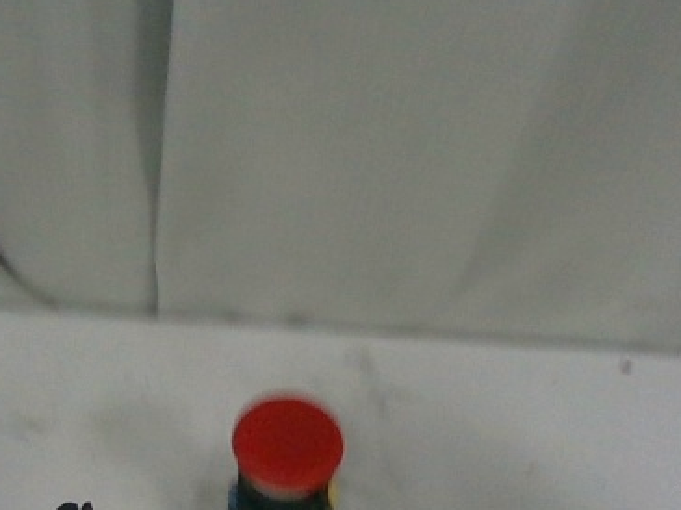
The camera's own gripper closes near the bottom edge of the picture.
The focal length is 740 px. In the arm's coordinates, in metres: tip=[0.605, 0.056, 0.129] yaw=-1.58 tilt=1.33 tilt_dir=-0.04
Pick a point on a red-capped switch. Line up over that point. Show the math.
Red-capped switch: at (286, 446)
Where the gripper would land: below the picture
Offset right in the picture ≈ 0.000 m
Offset up in the picture ≈ 0.099 m
Picture right, in the arm's axes = (cos(yaw), sin(yaw)) = (cos(-1.58), sin(-1.58)) = (-0.009, -1.000)
Picture up, in the arm's axes = (-sin(yaw), cos(yaw)) = (1.000, -0.009)
Move = offset right * picture right + offset up * picture up = 0.000 * (-0.009, -1.000) + 0.099 * (1.000, -0.009) = (0.099, -0.001) m
Goal = tip + move = (0.605, 0.056) + (0.099, -0.001) = (0.704, 0.055) m
Distance to move = sqrt(0.099^2 + (-0.001)^2) = 0.099 m
Lined up already (within 0.02 m)? 0.099 >= 0.02, so no
